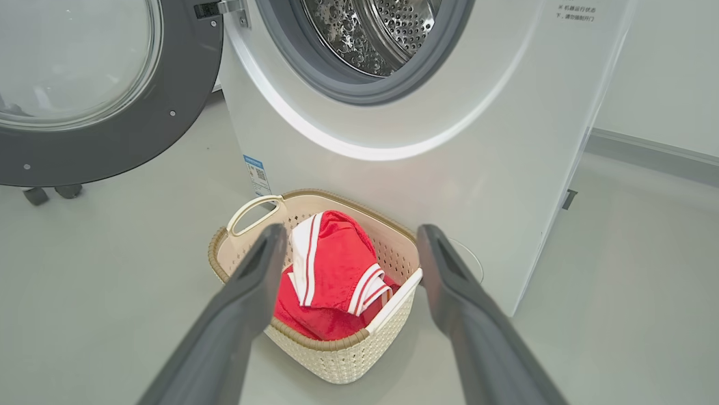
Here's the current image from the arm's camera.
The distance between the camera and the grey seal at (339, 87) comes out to 48 cm.
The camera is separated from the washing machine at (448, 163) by 42 cm.
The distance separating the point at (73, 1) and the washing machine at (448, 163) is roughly 48 cm.
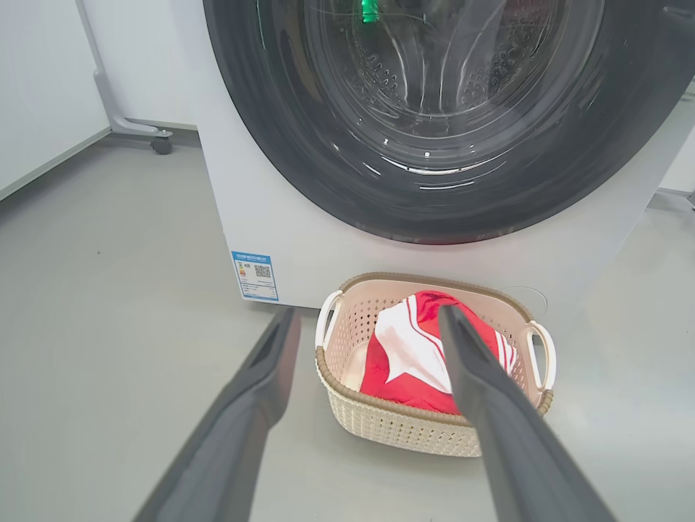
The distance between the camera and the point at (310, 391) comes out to 51 cm.
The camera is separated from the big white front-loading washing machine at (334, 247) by 55 cm.
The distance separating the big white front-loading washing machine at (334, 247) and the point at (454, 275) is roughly 19 cm.
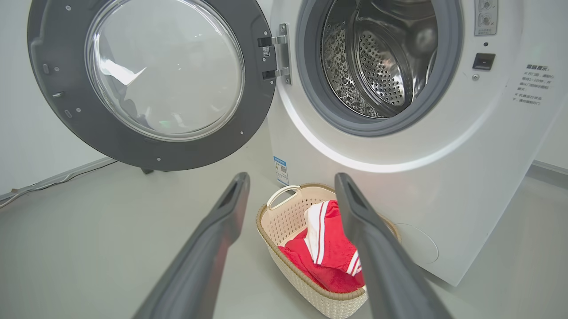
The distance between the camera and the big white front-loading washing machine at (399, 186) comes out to 43 cm.
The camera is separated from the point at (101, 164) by 111 cm.
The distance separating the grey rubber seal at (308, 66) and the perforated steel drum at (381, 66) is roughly 34 cm.
